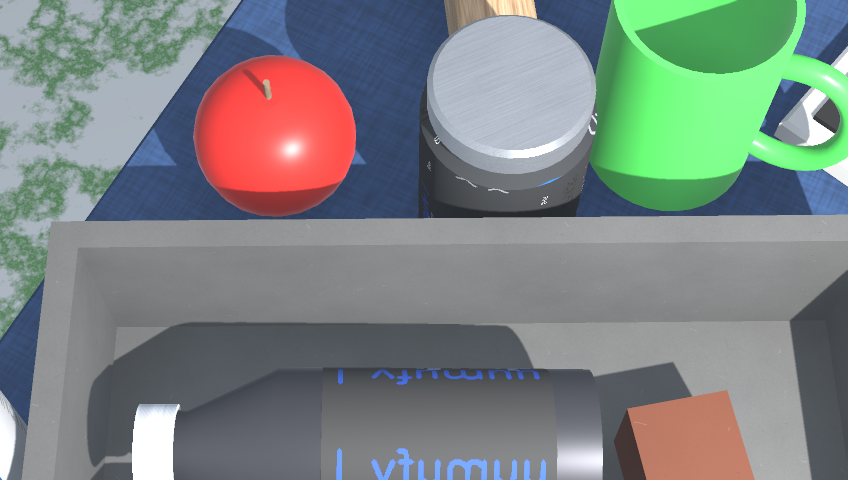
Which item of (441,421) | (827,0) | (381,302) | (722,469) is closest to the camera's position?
(441,421)

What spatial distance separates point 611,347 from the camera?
54.9 cm

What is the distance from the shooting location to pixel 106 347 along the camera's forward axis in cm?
53.1

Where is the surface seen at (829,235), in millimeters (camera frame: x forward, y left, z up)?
(490, -142, 2)

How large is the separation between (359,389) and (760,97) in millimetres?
182

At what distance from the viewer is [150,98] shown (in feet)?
4.288

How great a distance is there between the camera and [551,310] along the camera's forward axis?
542 mm

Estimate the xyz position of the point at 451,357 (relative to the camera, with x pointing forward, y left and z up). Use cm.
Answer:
(54.6, -1.1, -4.6)

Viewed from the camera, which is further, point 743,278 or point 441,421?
point 743,278

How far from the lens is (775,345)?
1.803ft

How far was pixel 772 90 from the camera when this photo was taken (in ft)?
1.697

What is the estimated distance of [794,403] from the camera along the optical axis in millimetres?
539

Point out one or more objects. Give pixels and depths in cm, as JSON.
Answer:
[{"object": "jar", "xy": [506, 122], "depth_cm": 47.6}, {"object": "bottle", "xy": [380, 427], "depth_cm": 45.6}]

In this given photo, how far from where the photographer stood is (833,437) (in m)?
0.533

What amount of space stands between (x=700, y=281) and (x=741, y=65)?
10.5 cm

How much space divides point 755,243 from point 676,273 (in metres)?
0.034

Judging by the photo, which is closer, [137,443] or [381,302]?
[137,443]

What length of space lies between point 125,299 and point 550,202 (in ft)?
0.535
